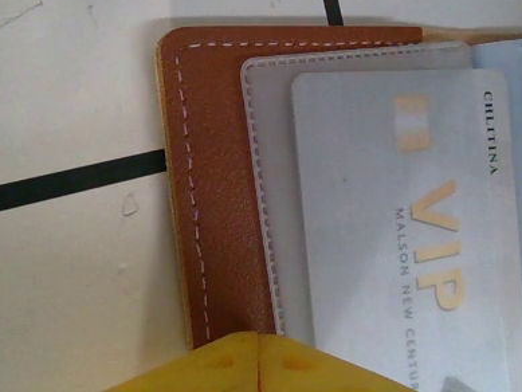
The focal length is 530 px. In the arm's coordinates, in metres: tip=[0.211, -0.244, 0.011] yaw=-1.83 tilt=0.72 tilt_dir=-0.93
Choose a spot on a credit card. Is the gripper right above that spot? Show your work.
Credit card: at (408, 247)
Spot straight below the gripper: (239, 356)
Gap right in the picture ≈ 0.032 m
Gap up in the picture ≈ 0.020 m
Picture right, in the arm's axes = (cos(yaw), sin(yaw)) = (cos(-1.83), sin(-1.83)) = (-0.256, -0.967)
Picture up, in the arm's axes = (-sin(yaw), cos(yaw)) = (0.967, -0.256)
Move = gap right × picture right + gap up × picture up = 0.032 × (-0.256, -0.967) + 0.020 × (0.967, -0.256) = (0.011, -0.036) m
Target = tip + move = (0.211, -0.244) + (0.011, -0.036) = (0.222, -0.280) m
Distance to move = √(0.011² + (-0.036)²) = 0.038 m
Lined up (within 0.02 m)? 0.038 ≥ 0.02, so no
